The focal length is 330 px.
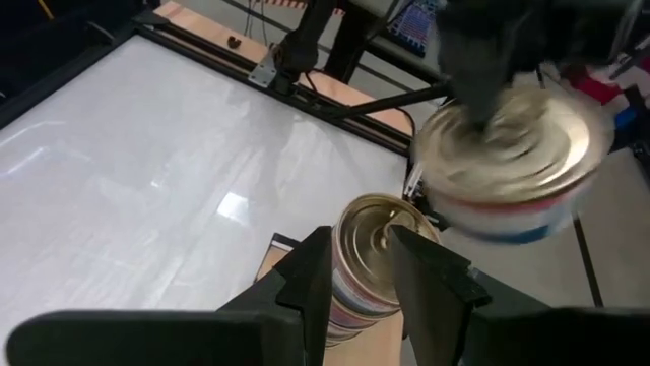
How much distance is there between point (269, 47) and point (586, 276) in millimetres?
2368

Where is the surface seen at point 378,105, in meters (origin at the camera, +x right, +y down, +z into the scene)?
(0.115, -0.184, 0.749)

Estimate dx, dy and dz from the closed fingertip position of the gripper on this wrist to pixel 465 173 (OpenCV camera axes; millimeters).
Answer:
(62, -26, 62)

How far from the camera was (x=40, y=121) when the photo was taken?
22.48 inches

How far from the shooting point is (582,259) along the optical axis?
2.155 m

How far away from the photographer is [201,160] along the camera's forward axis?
2.096 ft

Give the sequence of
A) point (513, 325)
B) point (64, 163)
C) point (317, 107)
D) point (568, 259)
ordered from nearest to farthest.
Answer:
point (513, 325), point (64, 163), point (317, 107), point (568, 259)

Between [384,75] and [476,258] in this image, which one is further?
[384,75]

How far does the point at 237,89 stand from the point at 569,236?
2.455 meters

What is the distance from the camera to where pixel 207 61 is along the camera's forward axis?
0.781 m

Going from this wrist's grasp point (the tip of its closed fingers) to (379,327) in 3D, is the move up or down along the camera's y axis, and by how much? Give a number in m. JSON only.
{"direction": "down", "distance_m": 0.158}

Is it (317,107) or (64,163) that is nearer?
(64,163)

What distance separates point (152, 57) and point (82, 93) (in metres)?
0.175

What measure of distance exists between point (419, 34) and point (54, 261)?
1.093 m

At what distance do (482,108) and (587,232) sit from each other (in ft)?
9.207

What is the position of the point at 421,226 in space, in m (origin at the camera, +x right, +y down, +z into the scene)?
(0.073, 0.031, 0.254)

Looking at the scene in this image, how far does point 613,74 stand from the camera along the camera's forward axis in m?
3.504

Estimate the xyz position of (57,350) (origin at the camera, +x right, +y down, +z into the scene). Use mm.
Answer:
(-30, 18, 36)

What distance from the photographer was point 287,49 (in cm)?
70.8

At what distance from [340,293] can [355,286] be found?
0.021 meters

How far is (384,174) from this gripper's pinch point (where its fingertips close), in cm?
68.4

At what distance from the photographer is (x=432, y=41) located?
1.074 metres

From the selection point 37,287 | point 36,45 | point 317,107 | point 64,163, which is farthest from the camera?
point 36,45

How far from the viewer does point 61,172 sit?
53.6 centimetres

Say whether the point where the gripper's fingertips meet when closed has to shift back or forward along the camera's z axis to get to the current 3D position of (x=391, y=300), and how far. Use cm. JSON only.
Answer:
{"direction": "forward", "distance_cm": 11.7}

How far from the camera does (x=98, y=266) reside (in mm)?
480
